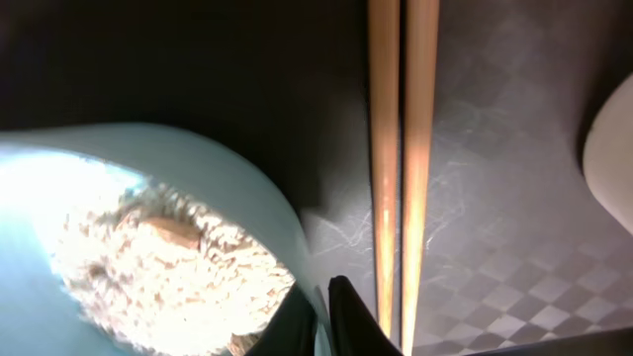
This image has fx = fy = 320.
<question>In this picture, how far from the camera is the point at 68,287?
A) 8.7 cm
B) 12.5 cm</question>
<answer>B) 12.5 cm</answer>
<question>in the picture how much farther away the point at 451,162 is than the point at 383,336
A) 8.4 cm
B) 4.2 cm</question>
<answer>B) 4.2 cm</answer>
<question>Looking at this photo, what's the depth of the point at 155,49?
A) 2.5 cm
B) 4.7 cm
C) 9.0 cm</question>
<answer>C) 9.0 cm</answer>
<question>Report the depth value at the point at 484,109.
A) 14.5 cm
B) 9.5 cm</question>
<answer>B) 9.5 cm</answer>
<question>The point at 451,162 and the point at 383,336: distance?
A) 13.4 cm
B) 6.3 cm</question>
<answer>B) 6.3 cm</answer>
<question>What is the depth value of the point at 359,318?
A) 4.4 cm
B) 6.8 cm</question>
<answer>B) 6.8 cm</answer>
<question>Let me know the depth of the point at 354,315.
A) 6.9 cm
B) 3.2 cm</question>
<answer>A) 6.9 cm</answer>
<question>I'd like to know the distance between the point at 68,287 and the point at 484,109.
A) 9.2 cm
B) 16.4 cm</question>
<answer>B) 16.4 cm</answer>
